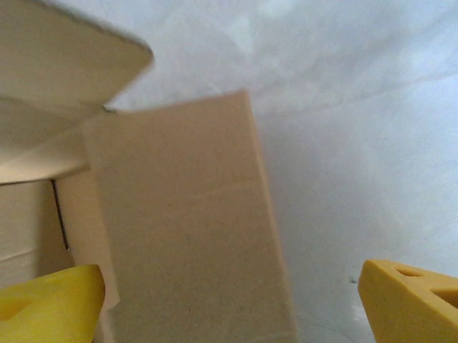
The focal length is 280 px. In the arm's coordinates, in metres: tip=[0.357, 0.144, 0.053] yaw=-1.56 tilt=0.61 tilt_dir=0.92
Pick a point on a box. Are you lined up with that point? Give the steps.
Box: pixel (158, 191)
Where the gripper would land if it went straight down: (230, 278)
Error right in the picture ≈ -0.017 m
Error up in the picture ≈ 0.030 m
Picture right, in the arm's axes = (cos(yaw), sin(yaw)) = (cos(-1.56), sin(-1.56)) = (0.011, -1.000)
Picture up, in the arm's axes = (-sin(yaw), cos(yaw)) = (1.000, 0.011)
Move = error right × picture right + error up × picture up = -0.017 × (0.011, -1.000) + 0.030 × (1.000, 0.011) = (0.030, 0.017) m
New position = tip + move = (0.357, 0.144) + (0.030, 0.017) = (0.387, 0.161) m
Distance to move = √(0.030² + 0.017²) = 0.034 m
Lined up (within 0.02 m)? 0.034 ≥ 0.02, so no
